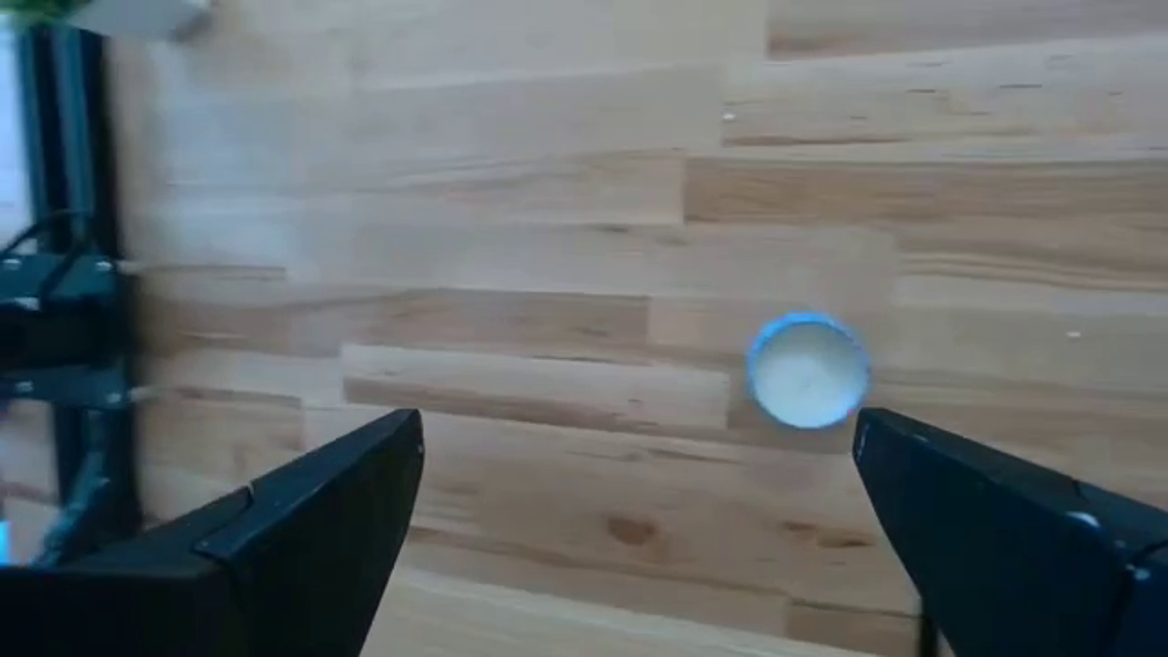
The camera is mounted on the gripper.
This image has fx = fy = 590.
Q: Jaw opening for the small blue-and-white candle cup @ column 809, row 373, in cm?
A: I'd say 6.2 cm.
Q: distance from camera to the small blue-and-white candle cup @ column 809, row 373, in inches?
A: Depth: 12.5 in.
